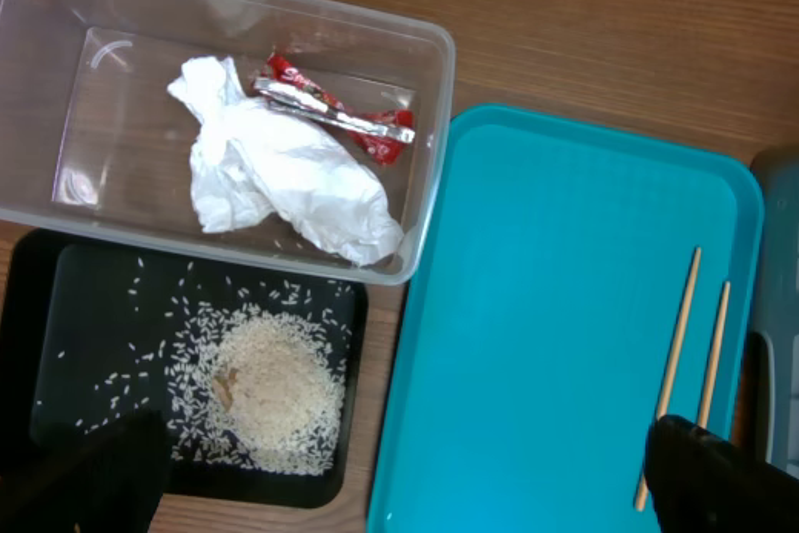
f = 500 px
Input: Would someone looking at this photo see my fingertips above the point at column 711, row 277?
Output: no
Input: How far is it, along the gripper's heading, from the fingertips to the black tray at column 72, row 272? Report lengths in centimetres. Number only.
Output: 28.9
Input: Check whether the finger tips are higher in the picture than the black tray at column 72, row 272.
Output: no
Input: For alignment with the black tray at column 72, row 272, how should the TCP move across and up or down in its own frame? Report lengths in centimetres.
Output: left: 27.9 and down: 11.8
